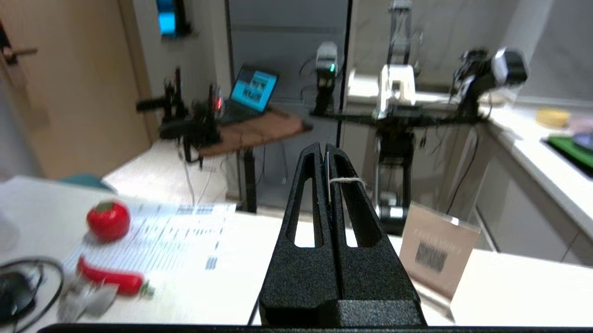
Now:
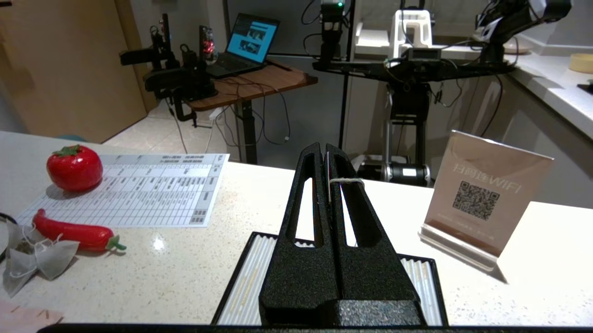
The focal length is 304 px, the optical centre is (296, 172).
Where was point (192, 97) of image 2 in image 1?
[200, 143]
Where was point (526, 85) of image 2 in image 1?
[497, 137]
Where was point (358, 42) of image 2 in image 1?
[350, 92]
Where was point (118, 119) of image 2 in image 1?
[124, 152]
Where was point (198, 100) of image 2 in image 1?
[206, 146]
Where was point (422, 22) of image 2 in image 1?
[405, 80]
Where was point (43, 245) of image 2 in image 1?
[90, 288]
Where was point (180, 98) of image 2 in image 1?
[190, 144]
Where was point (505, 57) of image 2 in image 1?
[479, 110]
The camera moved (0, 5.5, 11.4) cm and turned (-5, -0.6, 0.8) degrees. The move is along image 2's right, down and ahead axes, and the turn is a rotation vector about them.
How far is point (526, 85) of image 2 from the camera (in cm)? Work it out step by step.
In image 1: (497, 137)
Lens distortion: small
Corrected for the turn = (497, 137) rotated by (5, 0.6, -0.8) degrees = (504, 107)
Disparity in x = 504 − 526 = -22 px
Pixels from centre = 504 − 296 = 208 px
Depth = (focal length × move right − pixels from centre × move ahead) ÷ disparity = (304 × 0 − 208 × 11.4) ÷ (-22) = (0 − 2371.2) ÷ (-22) = -2371.2 ÷ (-22) = 107.8 cm
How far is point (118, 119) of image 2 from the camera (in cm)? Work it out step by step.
In image 1: (124, 152)
Lens distortion: small
Corrected for the turn = (124, 152) rotated by (5, 0.6, -0.8) degrees = (126, 128)
Disparity in y = 128 − 119 = 9 px, too small to triangulate
Depth by eye ≈ 236.0 cm
